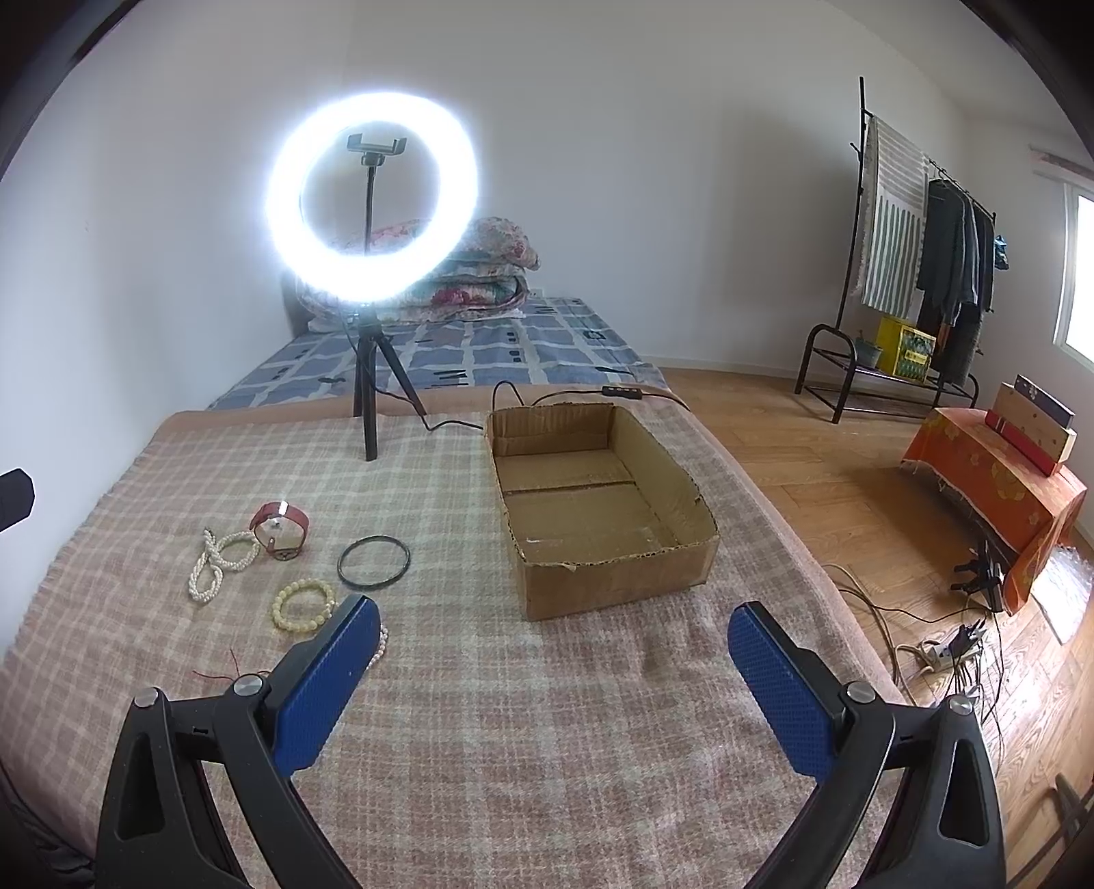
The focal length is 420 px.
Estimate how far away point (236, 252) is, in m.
0.725
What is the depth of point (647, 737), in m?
0.239
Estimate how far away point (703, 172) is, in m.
1.403
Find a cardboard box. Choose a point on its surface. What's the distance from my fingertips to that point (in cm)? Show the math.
Where the fingertips would meet: at (553, 591), depth ≈ 12.9 cm
Cardboard box: at (606, 523), depth ≈ 41.9 cm
Ahead = object depth - fingertip depth = 41.9 - 12.9 = 29.0 cm
Right of the fingertips ≈ 5.5 cm
Down from the fingertips ≈ 1.2 cm
Distance = √(ahead² + right² + down²) = √(29.0² + 5.5² + 1.2²) = 29.5 cm
